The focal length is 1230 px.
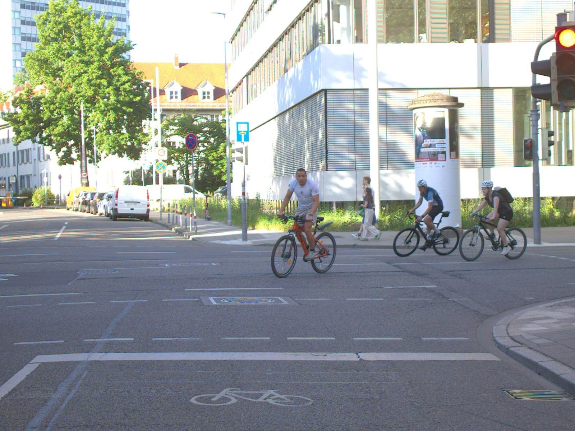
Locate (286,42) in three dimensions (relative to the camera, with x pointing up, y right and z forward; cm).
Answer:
(883, -7, 6309)

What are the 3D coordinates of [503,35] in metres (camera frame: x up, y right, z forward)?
(6.99, 8.40, 47.98)

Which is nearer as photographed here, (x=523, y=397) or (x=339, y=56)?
(x=523, y=397)

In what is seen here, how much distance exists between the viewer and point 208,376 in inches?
407

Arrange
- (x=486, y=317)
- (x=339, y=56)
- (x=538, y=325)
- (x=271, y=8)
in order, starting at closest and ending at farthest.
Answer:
(x=538, y=325), (x=486, y=317), (x=339, y=56), (x=271, y=8)

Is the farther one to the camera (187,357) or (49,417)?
(187,357)

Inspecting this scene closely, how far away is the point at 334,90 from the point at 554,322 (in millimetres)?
33762

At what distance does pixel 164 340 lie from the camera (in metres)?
12.7

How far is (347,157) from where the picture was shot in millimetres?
47080

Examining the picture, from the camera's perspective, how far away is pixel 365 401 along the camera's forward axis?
30.6 feet

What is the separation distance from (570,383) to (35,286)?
11891 mm

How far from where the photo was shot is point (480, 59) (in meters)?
47.5

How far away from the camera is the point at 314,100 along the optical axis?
53052 mm

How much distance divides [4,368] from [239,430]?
11.9ft

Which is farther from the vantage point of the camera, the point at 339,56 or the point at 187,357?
the point at 339,56

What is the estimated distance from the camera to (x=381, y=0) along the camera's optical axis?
4305 centimetres

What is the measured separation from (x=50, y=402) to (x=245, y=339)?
156 inches

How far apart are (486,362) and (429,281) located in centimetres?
839

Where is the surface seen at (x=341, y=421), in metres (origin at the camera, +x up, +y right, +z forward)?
(-1.39, 0.37, 8.35)

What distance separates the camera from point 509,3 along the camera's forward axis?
1882 inches

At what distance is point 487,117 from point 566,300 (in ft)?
102

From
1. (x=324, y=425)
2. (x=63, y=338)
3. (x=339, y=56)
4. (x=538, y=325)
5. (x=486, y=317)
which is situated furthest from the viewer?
(x=339, y=56)

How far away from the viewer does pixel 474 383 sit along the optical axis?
10.2 m
